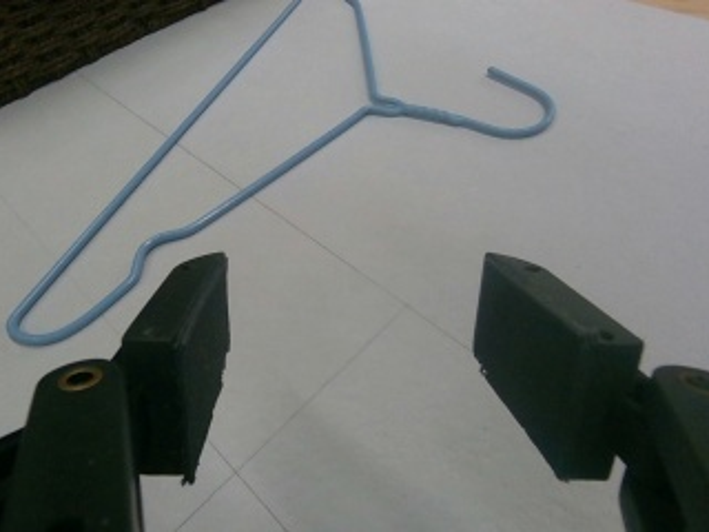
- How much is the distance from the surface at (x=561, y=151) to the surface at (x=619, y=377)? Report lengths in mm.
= 209
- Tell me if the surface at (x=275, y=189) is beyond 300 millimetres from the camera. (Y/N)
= N
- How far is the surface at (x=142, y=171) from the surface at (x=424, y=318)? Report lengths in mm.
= 169
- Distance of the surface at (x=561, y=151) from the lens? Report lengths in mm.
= 256
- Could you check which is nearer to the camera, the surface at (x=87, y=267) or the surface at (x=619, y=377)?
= surface at (x=619, y=377)
